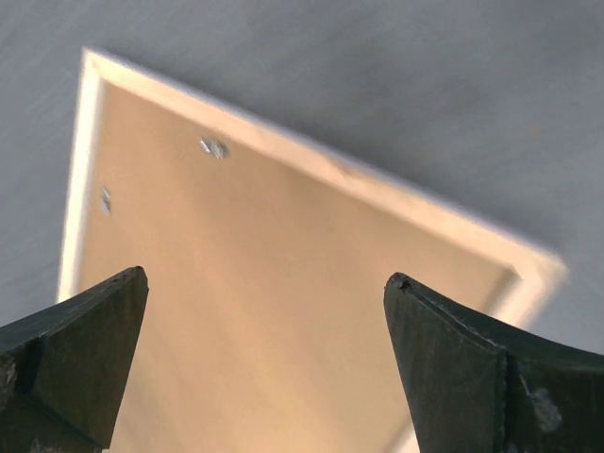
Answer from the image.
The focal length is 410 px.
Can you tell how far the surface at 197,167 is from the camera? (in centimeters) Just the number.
29.9
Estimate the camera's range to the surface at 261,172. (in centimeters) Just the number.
28.2
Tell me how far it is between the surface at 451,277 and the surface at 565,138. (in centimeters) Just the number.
9.5
